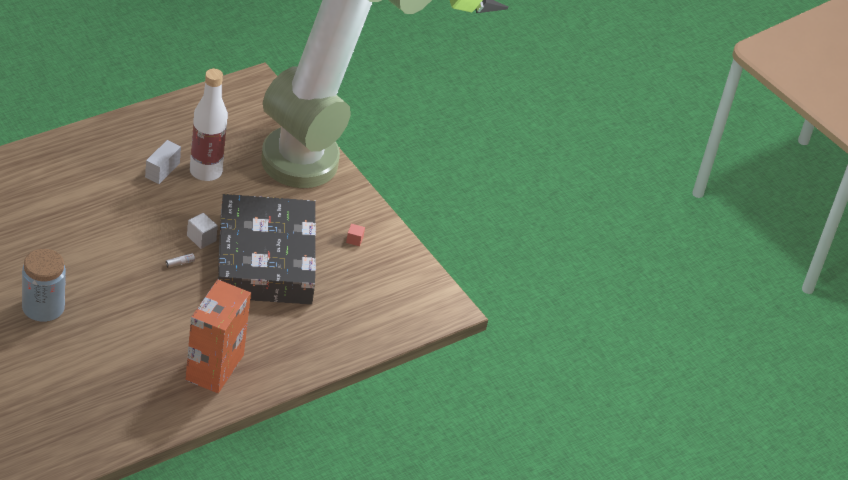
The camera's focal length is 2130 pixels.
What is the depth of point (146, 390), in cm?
352.7
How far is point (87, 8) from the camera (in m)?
5.424
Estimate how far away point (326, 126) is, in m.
3.845
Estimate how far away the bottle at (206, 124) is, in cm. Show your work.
Real span ≈ 5.9 cm
Edge pixels: (193, 123), (226, 126)
Span in pixels = √((226 - 193)² + (126 - 123)²) = 33 px
Depth = focal length · real span / span in pixels = 2130 · 5.9 / 33 = 380.8 cm
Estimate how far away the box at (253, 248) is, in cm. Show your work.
Real span ≈ 16.6 cm
Edge pixels: (219, 246), (314, 252)
Span in pixels = √((314 - 219)² + (252 - 246)²) = 95 px
Depth = focal length · real span / span in pixels = 2130 · 16.6 / 95 = 372.2 cm
